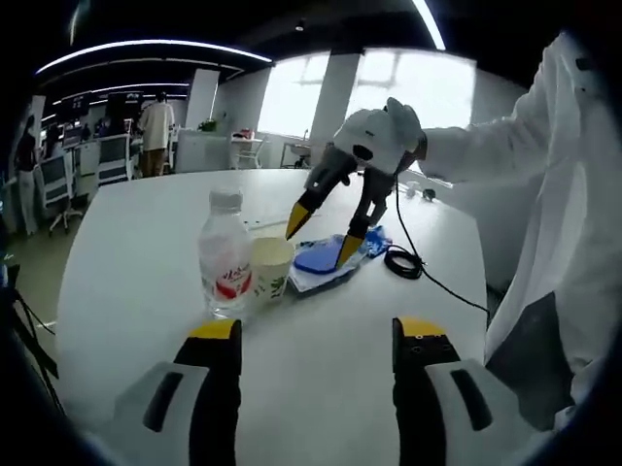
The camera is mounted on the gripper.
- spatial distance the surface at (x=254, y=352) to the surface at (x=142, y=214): 18.9 inches.
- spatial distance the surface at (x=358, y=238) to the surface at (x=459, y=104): 105.5 inches.
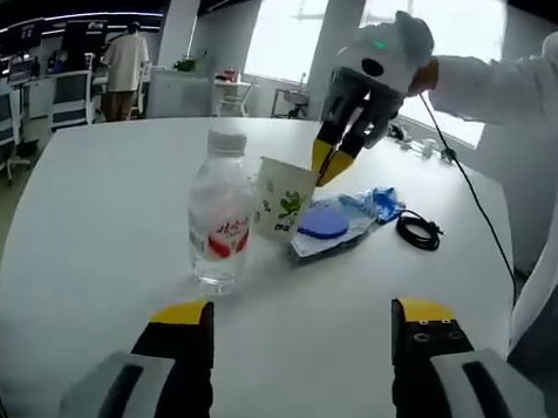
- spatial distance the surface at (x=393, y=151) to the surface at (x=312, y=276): 42.4 inches.
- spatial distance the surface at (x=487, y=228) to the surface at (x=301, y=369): 27.8 inches.
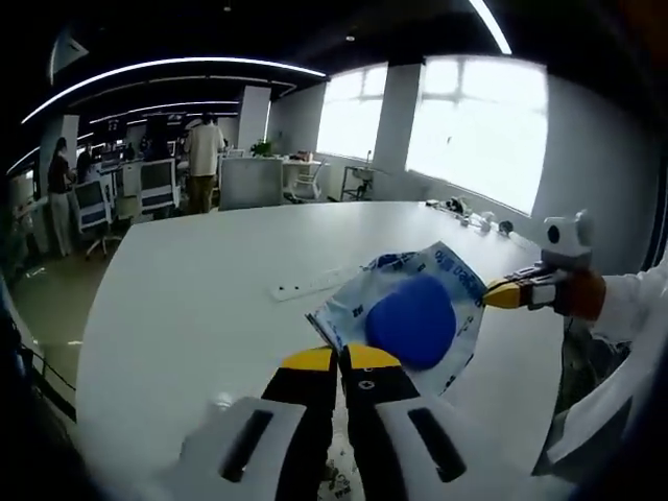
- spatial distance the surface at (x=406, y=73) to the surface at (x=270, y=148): 96.9 inches.
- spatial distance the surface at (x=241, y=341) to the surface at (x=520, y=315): 26.9 inches.
